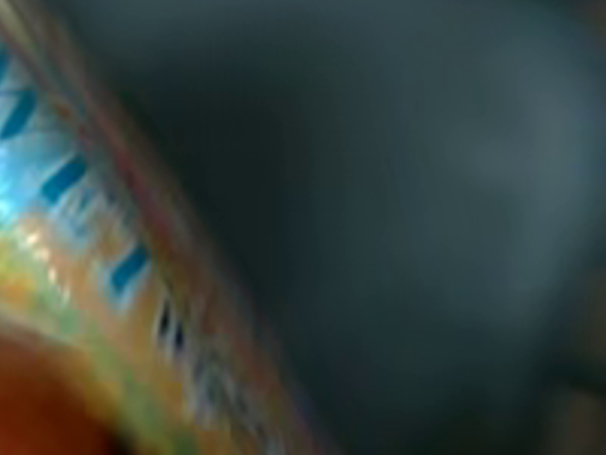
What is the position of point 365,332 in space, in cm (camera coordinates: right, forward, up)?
(1.6, 26.3, -2.8)

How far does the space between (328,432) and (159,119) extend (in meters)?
0.094

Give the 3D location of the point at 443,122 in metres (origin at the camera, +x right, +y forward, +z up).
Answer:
(0.037, 0.270, 0.028)

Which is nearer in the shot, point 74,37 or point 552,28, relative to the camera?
point 74,37

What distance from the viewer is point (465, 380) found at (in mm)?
281

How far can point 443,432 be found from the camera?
10.97 inches

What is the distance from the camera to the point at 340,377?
0.260 metres

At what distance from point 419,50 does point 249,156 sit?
57mm

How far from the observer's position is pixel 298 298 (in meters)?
0.252

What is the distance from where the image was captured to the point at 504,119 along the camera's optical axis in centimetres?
28.1

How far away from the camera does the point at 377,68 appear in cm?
25.8

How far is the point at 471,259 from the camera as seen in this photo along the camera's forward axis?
279 mm

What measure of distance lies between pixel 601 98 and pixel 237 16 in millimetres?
111

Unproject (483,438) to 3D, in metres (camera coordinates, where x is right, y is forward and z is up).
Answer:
(0.050, 0.285, -0.060)

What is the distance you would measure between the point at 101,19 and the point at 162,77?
1.9cm

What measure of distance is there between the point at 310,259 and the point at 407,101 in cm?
4.9

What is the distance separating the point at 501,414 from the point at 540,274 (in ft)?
0.136

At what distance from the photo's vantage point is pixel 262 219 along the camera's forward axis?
0.244 meters

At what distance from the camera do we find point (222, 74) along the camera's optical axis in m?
0.235
